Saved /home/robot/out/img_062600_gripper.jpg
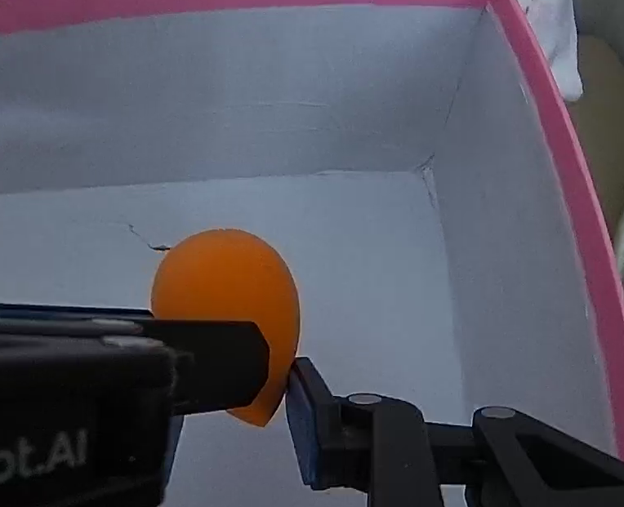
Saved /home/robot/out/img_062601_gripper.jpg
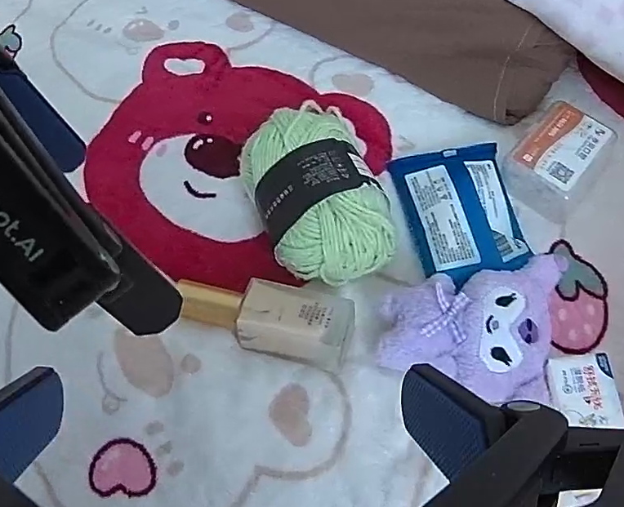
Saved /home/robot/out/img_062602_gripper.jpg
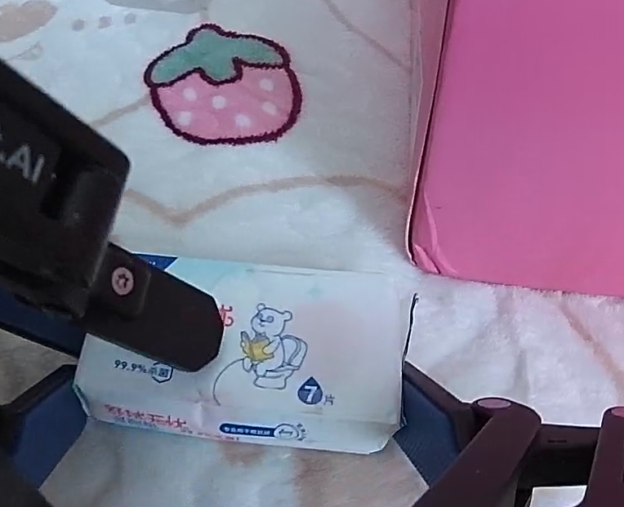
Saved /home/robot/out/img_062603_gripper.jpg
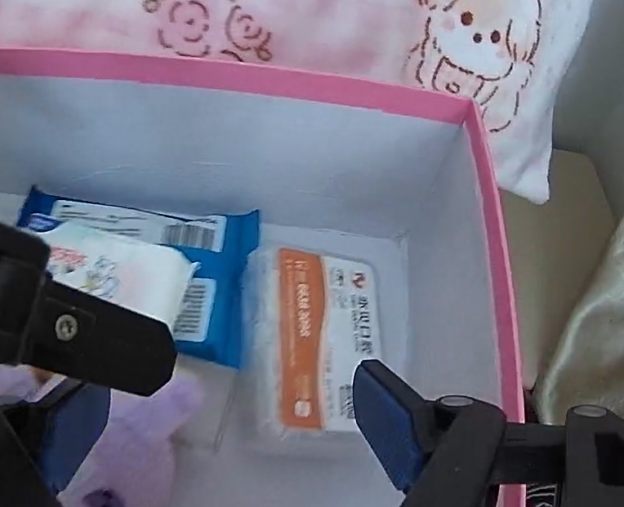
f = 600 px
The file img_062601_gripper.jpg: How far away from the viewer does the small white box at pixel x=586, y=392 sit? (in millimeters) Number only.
316
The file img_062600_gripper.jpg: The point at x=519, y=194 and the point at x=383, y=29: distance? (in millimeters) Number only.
64
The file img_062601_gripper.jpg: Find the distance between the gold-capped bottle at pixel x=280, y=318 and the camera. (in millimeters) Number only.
343
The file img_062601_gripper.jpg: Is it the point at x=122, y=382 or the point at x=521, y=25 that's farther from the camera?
point at x=521, y=25
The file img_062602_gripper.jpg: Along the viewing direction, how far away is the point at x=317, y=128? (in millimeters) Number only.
225
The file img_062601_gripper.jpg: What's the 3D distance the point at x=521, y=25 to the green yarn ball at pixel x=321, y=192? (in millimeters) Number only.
235
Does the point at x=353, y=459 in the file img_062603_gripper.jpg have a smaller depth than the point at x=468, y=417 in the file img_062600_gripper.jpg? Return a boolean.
false
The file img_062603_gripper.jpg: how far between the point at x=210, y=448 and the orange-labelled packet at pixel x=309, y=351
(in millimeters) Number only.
64
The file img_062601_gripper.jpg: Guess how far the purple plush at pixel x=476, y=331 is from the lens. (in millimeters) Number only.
326
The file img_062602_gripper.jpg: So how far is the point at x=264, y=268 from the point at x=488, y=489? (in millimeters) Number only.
83
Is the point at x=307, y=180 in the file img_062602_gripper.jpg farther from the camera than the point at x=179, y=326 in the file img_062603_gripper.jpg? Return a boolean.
false
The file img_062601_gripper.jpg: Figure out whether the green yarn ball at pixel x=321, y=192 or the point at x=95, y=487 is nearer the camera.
point at x=95, y=487
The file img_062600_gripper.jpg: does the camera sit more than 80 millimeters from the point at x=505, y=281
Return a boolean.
true
